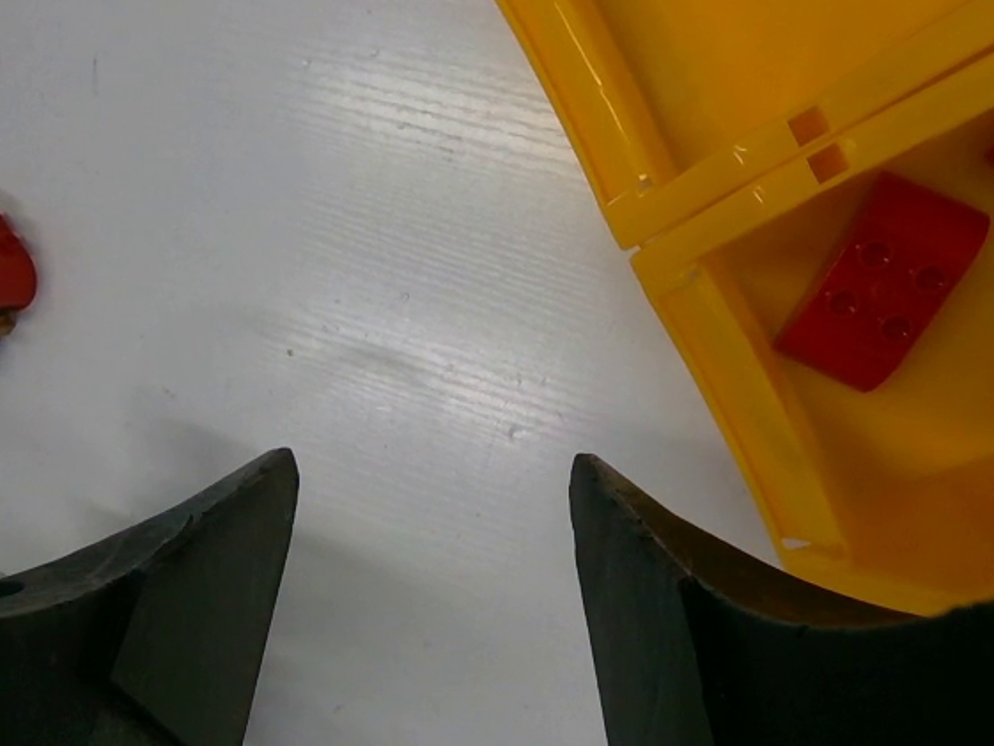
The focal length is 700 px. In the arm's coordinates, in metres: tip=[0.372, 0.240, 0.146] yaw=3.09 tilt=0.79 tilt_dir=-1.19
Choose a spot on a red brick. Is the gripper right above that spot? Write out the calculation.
Red brick: at (883, 282)
Spot straight below the gripper: (576, 376)
Gap right in the picture ≈ 0.095 m
Gap up in the picture ≈ 0.038 m
Picture right, in the arm's axes = (cos(yaw), sin(yaw)) = (cos(3.09), sin(3.09)) = (-0.999, 0.052)
Picture up, in the arm's axes = (-sin(yaw), cos(yaw)) = (-0.052, -0.999)
Move = gap right × picture right + gap up × picture up = 0.095 × (-0.999, 0.052) + 0.038 × (-0.052, -0.999) = (-0.097, -0.033) m
Target = tip + move = (0.372, 0.240) + (-0.097, -0.033) = (0.275, 0.207) m
Length of the move = √((-0.097)² + (-0.033)²) = 0.102 m
Lined up (within 0.02 m)? 0.102 ≥ 0.02, so no
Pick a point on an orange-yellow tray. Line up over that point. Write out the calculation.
Orange-yellow tray: at (725, 369)
Spot straight below the gripper: (576, 376)
Gap right in the picture ≈ 0.054 m
Gap up in the picture ≈ 0.012 m
Picture right, in the arm's axes = (cos(yaw), sin(yaw)) = (cos(3.09), sin(3.09)) = (-0.999, 0.052)
Picture up, in the arm's axes = (-sin(yaw), cos(yaw)) = (-0.052, -0.999)
Move = gap right × picture right + gap up × picture up = 0.054 × (-0.999, 0.052) + 0.012 × (-0.052, -0.999) = (-0.055, -0.009) m
Target = tip + move = (0.372, 0.240) + (-0.055, -0.009) = (0.317, 0.231) m
Length of the move = √((-0.055)² + (-0.009)²) = 0.056 m
Lined up to begin with (within 0.02 m)? 0.056 ≥ 0.02, so no
